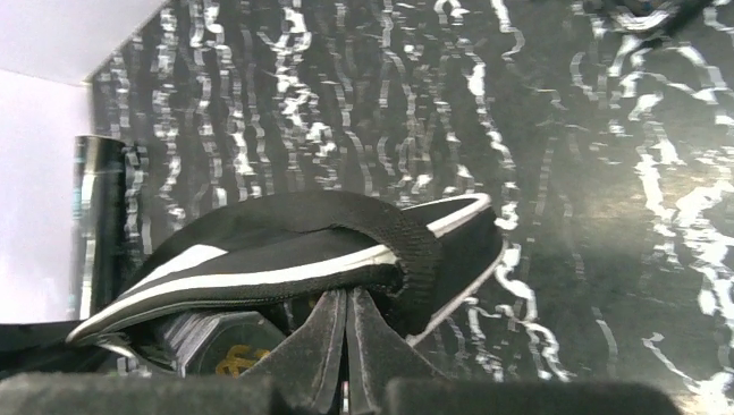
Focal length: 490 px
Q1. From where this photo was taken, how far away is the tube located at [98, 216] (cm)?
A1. about 77.7 cm

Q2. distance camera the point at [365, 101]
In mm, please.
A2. about 515 mm

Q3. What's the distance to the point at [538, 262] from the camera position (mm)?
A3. about 397 mm

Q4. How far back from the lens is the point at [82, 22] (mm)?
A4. about 782 mm

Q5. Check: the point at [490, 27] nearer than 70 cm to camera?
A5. yes

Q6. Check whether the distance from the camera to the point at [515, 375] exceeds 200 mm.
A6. yes

